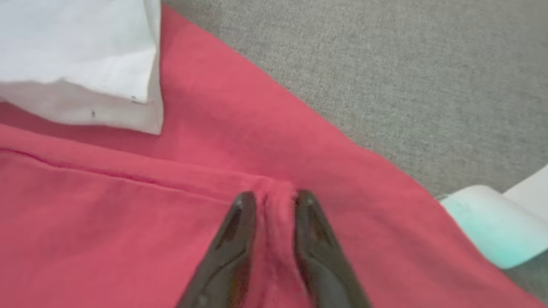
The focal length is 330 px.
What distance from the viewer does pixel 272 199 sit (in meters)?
0.096

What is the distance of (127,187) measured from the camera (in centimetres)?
10.1

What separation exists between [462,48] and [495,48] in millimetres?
17

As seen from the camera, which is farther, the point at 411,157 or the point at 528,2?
the point at 528,2

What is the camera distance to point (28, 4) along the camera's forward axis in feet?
0.374

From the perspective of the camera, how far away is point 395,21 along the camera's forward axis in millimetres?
162

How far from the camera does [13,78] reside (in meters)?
0.105

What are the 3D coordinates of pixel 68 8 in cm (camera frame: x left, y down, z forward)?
(7.0, -5.0, 11.2)

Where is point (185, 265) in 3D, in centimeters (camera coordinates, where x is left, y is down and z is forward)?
(2.5, 3.1, 8.9)

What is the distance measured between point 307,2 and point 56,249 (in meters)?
0.151

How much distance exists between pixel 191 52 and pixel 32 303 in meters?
0.093

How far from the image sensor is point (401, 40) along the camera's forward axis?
15.4 centimetres

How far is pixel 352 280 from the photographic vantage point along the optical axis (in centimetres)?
6.8

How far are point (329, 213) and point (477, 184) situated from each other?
0.189 feet

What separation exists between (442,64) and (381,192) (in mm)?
81

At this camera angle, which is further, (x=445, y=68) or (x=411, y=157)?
(x=445, y=68)

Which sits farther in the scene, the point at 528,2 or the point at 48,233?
the point at 528,2

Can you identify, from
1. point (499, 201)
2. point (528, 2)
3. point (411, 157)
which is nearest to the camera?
point (499, 201)

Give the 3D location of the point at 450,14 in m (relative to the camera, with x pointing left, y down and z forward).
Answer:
(-0.089, -0.070, 0.169)

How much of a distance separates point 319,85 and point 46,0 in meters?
0.103

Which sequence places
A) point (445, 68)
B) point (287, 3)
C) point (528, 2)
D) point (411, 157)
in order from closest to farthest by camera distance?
point (411, 157)
point (445, 68)
point (287, 3)
point (528, 2)

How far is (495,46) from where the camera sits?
15.5 centimetres

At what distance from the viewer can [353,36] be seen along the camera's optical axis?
15.4cm
